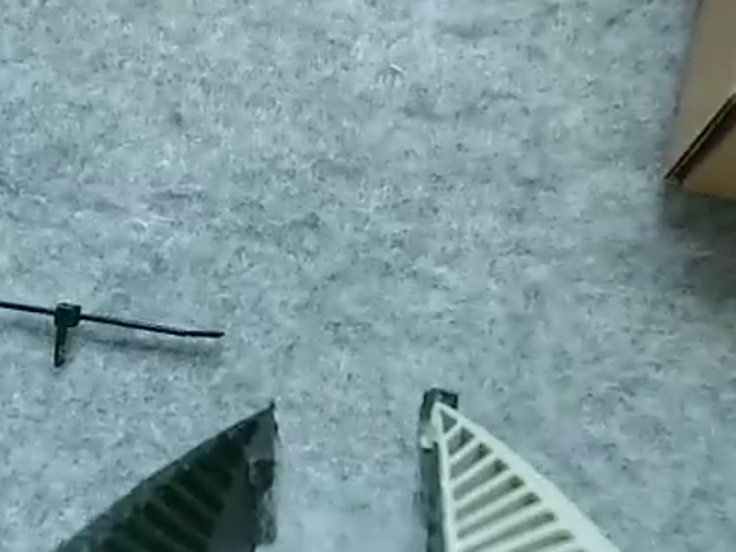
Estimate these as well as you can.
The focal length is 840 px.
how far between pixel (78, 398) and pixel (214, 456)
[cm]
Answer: 6.8 cm
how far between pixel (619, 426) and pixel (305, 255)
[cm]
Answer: 7.4 cm
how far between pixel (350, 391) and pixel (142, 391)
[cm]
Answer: 4.5 cm
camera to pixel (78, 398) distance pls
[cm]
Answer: 17.7 cm
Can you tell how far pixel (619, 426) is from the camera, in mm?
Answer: 172 mm
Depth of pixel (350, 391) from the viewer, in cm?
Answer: 17.6 cm
